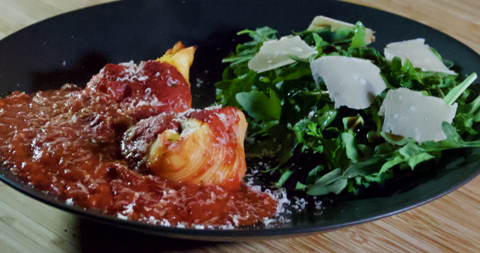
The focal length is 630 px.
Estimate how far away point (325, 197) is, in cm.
31.4
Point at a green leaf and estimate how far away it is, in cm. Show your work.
Location: (260, 105)
Edge pixels: (235, 96), (281, 112)
Span in pixels = √((281 − 235)² + (112 − 96)²) = 49 px
True span ≈ 2.8 cm
Depth = focal length × true span / span in pixels = 630 × 2.8 / 49 = 36.0 cm
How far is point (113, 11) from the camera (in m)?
0.41
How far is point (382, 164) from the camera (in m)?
0.31
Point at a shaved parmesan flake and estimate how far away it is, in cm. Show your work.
Location: (415, 114)
Edge pixels: (380, 108), (451, 122)
Span in pixels = √((451 − 380)² + (122 − 108)²) = 72 px
True span ≈ 3.6 cm
Depth = focal length × true span / span in pixels = 630 × 3.6 / 72 = 31.5 cm
